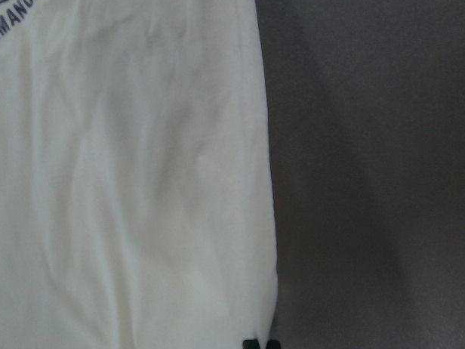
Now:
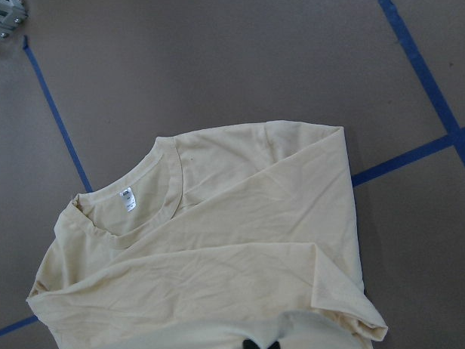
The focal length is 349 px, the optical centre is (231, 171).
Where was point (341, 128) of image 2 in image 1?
out of view
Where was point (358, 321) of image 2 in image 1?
out of view
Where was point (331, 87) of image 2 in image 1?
out of view
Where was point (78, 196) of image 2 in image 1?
out of view
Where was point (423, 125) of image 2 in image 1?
out of view
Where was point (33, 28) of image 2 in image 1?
out of view
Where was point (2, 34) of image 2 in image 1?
out of view
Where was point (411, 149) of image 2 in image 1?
out of view
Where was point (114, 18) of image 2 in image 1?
out of view
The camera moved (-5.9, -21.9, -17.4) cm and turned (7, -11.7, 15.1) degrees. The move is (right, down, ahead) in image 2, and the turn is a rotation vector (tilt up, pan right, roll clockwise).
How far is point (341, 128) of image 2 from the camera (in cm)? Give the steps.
Match in image 1: out of view, so can't triangulate
Depth by eye ≈ 32.6 cm
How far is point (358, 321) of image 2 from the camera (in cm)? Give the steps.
Match in image 1: out of view, so can't triangulate
Depth by eye ≈ 31.8 cm
